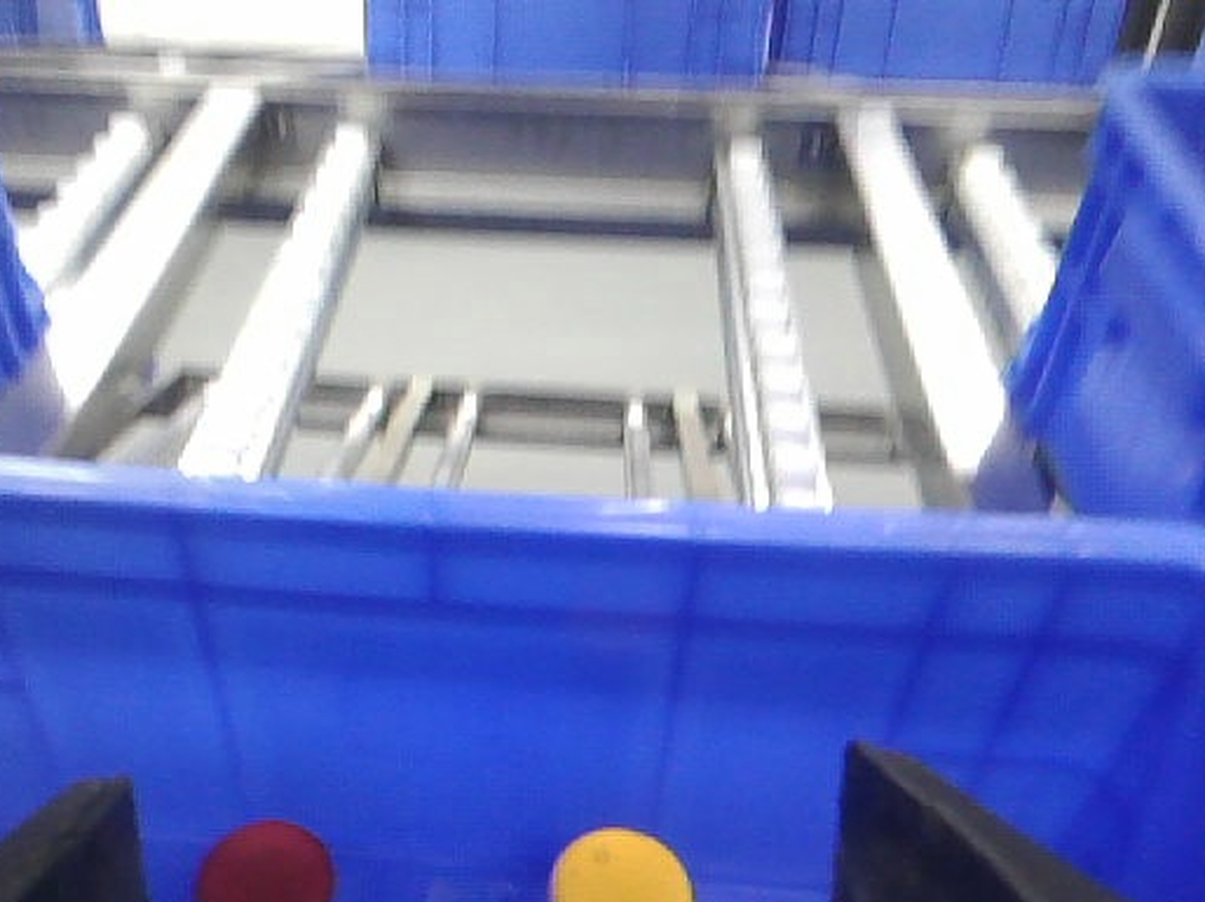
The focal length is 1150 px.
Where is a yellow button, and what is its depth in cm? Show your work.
Pixel: (620, 889)
Opposite edges: (552, 897), (692, 897)
Size in pixels = 692 − 552 = 140 px
Real size ≈ 3.8 cm
Depth = focal length × real size ÷ size in pixels = 1150 × 3.8 ÷ 140 = 31.2 cm
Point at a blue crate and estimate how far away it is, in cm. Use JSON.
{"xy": [453, 680], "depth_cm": 34.3}
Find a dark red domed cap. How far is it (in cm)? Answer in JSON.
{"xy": [266, 884], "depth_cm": 32.0}
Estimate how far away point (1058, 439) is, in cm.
55.5
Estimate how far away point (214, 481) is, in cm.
31.3
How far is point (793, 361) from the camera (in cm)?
66.6
